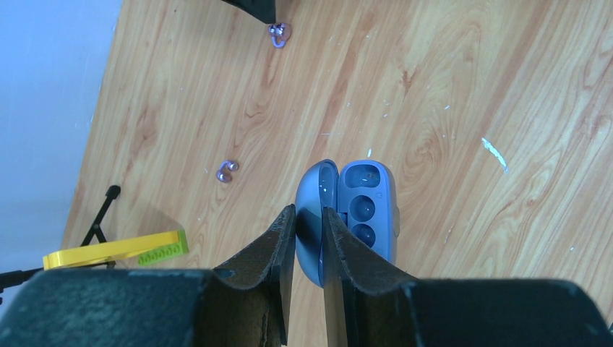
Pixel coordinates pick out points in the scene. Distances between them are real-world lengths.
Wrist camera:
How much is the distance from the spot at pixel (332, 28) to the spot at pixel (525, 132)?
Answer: 20.8 cm
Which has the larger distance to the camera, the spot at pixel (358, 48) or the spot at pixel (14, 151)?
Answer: the spot at pixel (14, 151)
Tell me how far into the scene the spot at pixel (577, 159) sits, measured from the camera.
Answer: 22.8 cm
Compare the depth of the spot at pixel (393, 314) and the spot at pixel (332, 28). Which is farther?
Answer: the spot at pixel (332, 28)
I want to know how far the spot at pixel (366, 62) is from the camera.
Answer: 30.8 cm
